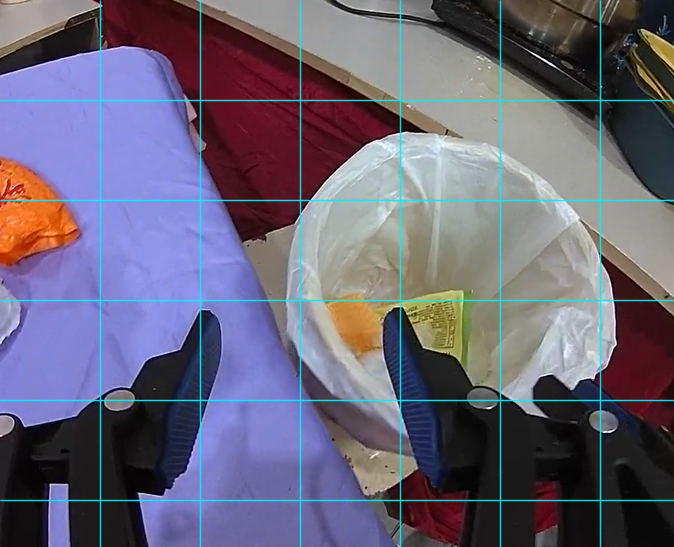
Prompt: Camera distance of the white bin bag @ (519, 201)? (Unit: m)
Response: approximately 0.360 m

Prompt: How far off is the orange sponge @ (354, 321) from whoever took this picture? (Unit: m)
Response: approximately 0.391 m

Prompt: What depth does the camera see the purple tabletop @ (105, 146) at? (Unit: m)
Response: approximately 0.321 m

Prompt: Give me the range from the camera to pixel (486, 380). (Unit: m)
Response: approximately 0.405 m

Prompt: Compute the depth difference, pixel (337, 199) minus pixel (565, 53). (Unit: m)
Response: approximately -0.140 m

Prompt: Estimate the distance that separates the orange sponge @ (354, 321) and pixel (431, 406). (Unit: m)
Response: approximately 0.308 m

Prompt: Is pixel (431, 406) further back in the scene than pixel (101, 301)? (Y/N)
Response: N

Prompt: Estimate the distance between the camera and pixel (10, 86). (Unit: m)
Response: approximately 0.334 m

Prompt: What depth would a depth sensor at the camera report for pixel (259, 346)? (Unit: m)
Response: approximately 0.267 m

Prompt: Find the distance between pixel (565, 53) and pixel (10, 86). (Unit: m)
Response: approximately 0.694 m

